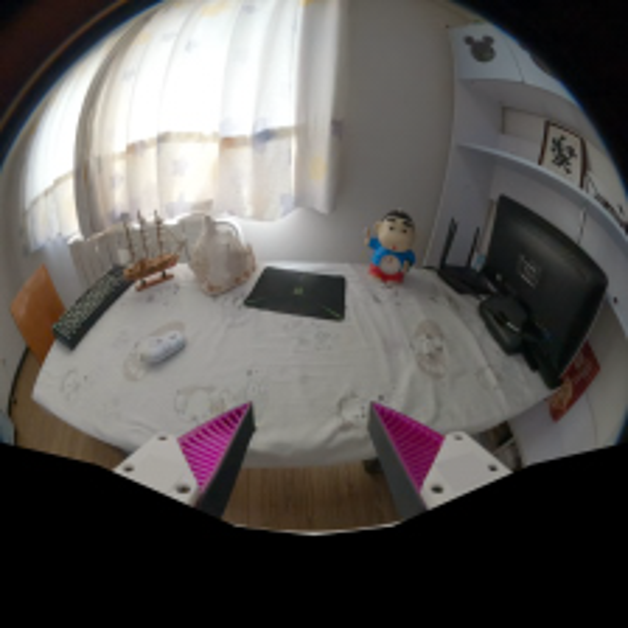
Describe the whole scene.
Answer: A table with a pale patterned cloth stands in a room with a bright curtained window and white shelving. On it are a model ship, a keyboard, a flat black object, a cartoon figure in blue and red, and a black monitor. Two gripper jaws with pink ribbed insides reach in from the bottom.
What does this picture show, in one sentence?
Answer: A two-jawed gripper faces a cloth-covered table holding assorted household items beside a curtained window.
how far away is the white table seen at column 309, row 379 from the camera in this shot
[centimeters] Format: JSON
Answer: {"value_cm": 45}
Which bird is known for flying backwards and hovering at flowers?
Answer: The hummingbird
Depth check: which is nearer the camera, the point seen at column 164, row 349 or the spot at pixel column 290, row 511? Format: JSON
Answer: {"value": "point seen at column 164, row 349"}
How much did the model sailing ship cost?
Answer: The photo can't tell us what the ship cost.
